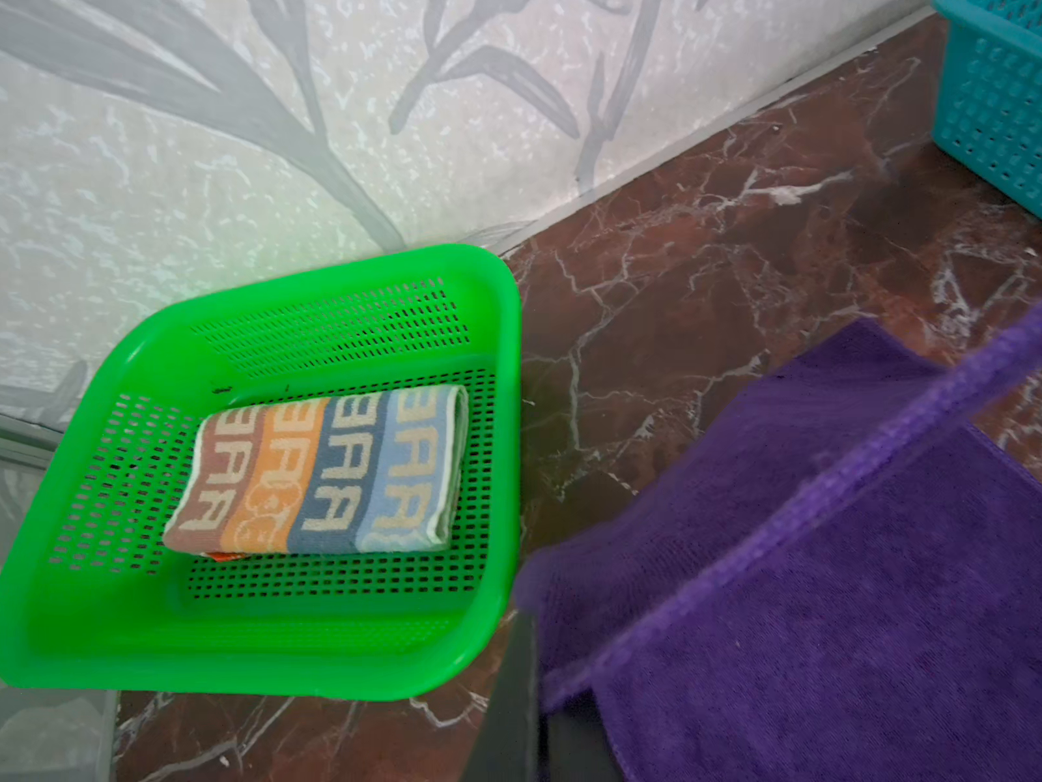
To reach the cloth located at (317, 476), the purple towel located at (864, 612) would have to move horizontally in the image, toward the left.
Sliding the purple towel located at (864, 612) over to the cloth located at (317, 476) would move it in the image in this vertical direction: up.
